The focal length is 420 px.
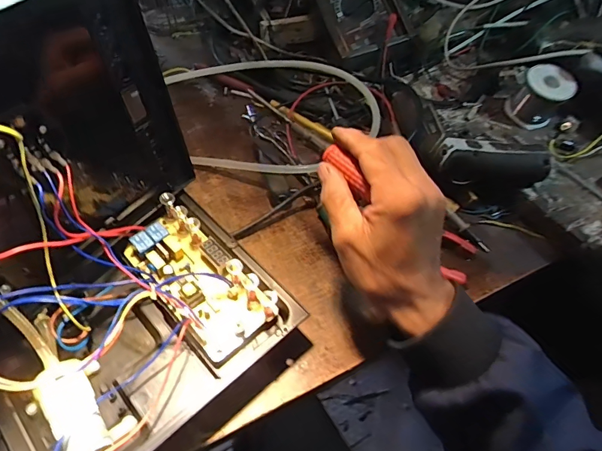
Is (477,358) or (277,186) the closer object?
(477,358)

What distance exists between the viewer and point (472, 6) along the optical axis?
0.658 metres

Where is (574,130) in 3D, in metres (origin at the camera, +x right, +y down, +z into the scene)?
(0.328, -0.115, 0.528)

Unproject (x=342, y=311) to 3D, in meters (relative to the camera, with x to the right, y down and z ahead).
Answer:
(0.037, 0.079, 0.391)

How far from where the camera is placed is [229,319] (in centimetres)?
35.0

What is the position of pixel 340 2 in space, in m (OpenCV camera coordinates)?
(0.053, -0.304, 0.574)

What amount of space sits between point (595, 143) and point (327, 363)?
1.358 ft

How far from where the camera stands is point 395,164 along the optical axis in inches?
11.48

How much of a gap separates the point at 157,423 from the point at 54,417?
0.071 meters

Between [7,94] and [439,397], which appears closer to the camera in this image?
[439,397]

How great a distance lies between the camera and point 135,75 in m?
0.325

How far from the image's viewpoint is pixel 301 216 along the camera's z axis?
44.7 cm

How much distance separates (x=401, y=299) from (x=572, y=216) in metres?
0.261

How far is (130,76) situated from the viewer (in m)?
0.325

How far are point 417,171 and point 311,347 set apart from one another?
17.4cm

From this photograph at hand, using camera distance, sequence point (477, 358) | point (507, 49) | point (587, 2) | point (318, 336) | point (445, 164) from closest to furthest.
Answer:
point (477, 358) → point (318, 336) → point (445, 164) → point (507, 49) → point (587, 2)

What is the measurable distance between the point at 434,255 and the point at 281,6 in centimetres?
50.6

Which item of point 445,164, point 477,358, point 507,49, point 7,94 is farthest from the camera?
point 7,94

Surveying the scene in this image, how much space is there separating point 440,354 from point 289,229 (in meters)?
0.200

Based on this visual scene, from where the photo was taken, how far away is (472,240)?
0.446 meters

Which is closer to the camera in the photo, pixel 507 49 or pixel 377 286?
pixel 377 286

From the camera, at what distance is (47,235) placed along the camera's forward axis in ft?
0.965

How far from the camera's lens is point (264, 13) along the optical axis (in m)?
0.630
